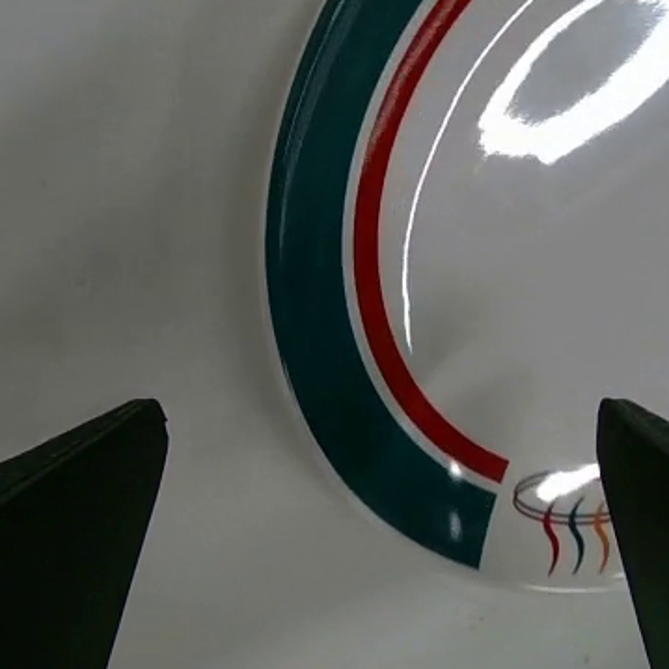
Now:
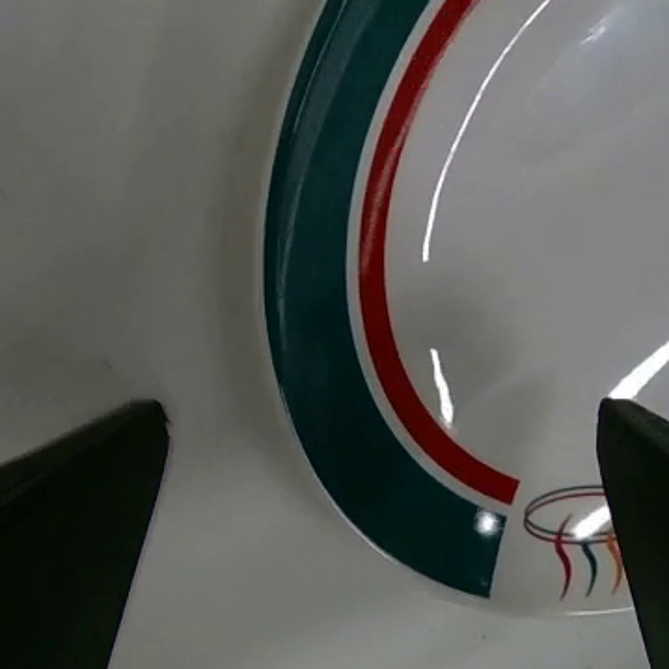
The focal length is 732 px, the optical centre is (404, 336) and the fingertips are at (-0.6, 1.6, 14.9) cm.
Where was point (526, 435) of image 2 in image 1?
[515, 420]
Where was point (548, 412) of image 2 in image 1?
[536, 400]
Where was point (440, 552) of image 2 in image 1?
[434, 527]
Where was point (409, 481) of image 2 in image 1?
[409, 463]
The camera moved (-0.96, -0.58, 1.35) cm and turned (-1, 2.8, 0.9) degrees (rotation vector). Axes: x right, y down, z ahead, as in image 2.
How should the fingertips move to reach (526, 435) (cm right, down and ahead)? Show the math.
Match in image 1: (515, 420)
Lens distortion: small
Corrected for the turn = (515, 420) rotated by (1, -2.8, -0.9) degrees = (480, 405)
Disparity in x = 480 - 526 = -46 px
Pixels from centre = 480 - 404 = 76 px
Depth = (focal length × move right - pixels from centre × move ahead) / disparity = (732 × (-0.96) - 76 × 1.35) / (-46) = (-702.72 - 102.6) / (-46) = -805.32 / (-46) = 17.5 cm
Right of the camera = (x - centre x) × depth / focal length = (526 - 404) × 17.5 / 732 = 2.9 cm
Down from the camera = (y - centre y) × depth / focal length = (435 - 336) × 17.5 / 732 = 2.4 cm
Offset = (right, down, depth) - fingertips = (2.9, 2.4, 17.5) - (-0.6, 1.6, 14.9) = (3.5, 0.8, 2.6) cm
Would closing now pinch that exact spot? no
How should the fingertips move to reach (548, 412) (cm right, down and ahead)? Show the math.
Match in image 1: (536, 400)
Lens distortion: small
Corrected for the turn = (536, 400) rotated by (1, -2.8, -0.9) degrees = (500, 385)
Disparity in x = 500 - 548 = -48 px
Pixels from centre = 500 - 404 = 96 px
Depth = (focal length × move right - pixels from centre × move ahead) / disparity = (732 × (-0.96) - 96 × 1.35) / (-48) = (-702.72 - 129.6) / (-48) = -832.32 / (-48) = 17.3 cm
Right of the camera = (x - centre x) × depth / focal length = (548 - 404) × 17.3 / 732 = 3.4 cm
Down from the camera = (y - centre y) × depth / focal length = (412 - 336) × 17.3 / 732 = 1.8 cm
Offset = (right, down, depth) - fingertips = (3.4, 1.8, 17.3) - (-0.6, 1.6, 14.9) = (4.0, 0.2, 2.4) cm
Would closing now pinch that exact spot? no
